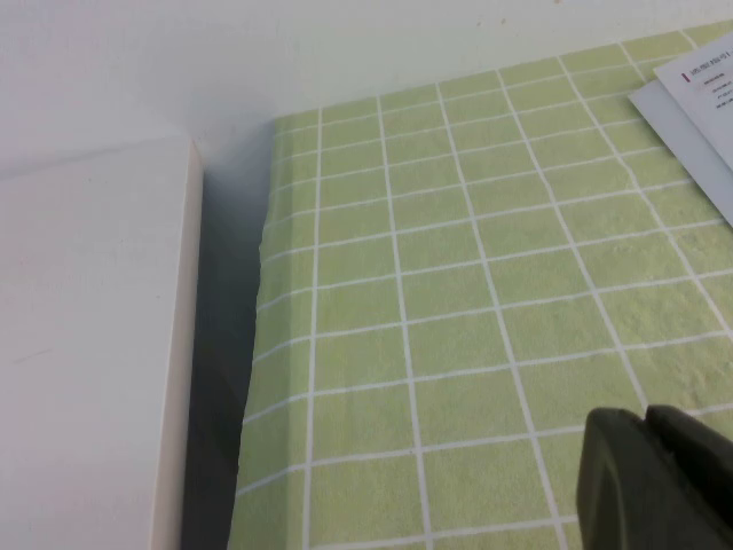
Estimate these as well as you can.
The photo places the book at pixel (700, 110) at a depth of 18.2 inches.
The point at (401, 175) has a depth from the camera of 19.4 inches.
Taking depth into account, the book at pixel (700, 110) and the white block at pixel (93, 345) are 16.3 inches apart.
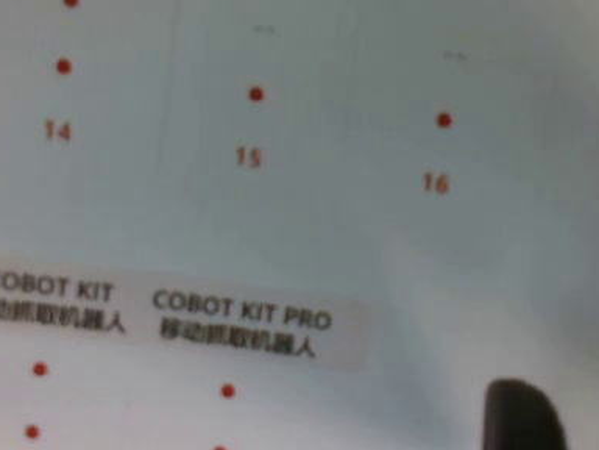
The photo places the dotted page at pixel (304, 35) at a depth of 5.7 inches.
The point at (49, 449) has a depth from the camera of 6.2 inches.
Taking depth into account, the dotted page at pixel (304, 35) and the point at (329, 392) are 2.2 inches apart.
